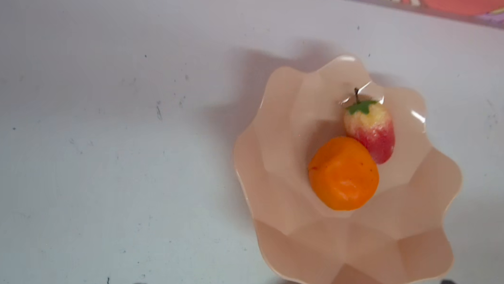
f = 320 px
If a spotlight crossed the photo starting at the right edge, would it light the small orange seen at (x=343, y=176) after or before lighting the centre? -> Before.
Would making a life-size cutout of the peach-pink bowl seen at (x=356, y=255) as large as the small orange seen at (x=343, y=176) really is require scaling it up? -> No.
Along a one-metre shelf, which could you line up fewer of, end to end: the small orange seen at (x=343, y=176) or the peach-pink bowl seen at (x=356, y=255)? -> The peach-pink bowl.
